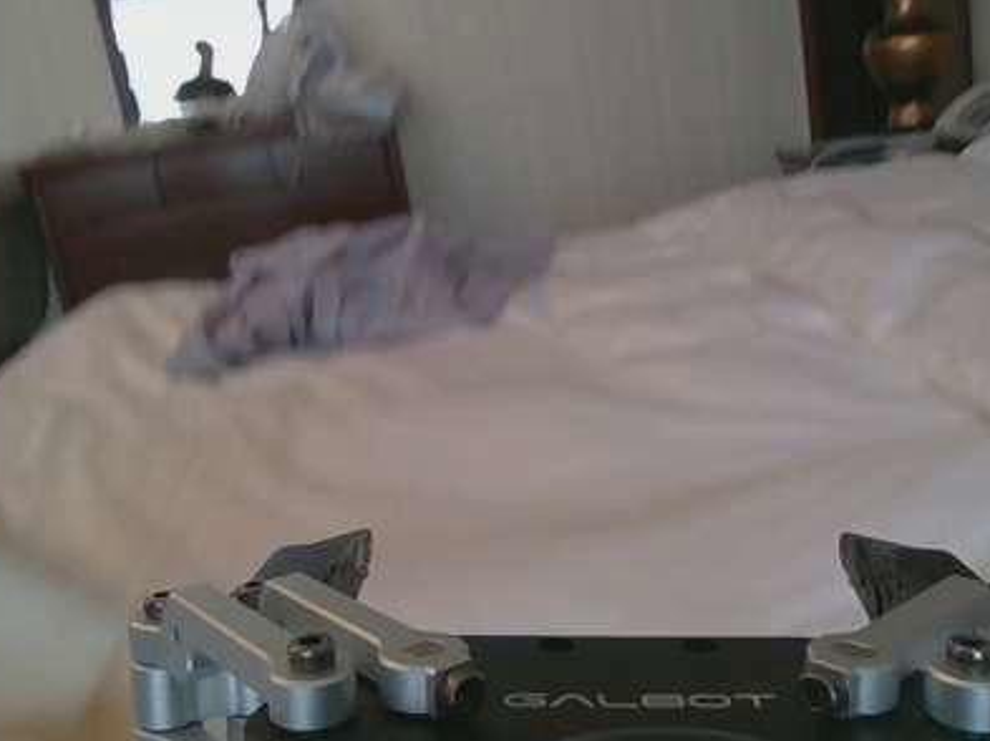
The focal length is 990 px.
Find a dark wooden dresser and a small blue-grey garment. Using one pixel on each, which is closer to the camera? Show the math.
Dark wooden dresser: pixel (142, 205), depth ≈ 309.2 cm
Small blue-grey garment: pixel (386, 281), depth ≈ 128.0 cm
Comparison: 128.0 < 309.2
Closer to the camera: small blue-grey garment
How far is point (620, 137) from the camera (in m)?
3.735
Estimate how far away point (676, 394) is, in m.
0.861
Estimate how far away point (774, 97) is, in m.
3.780
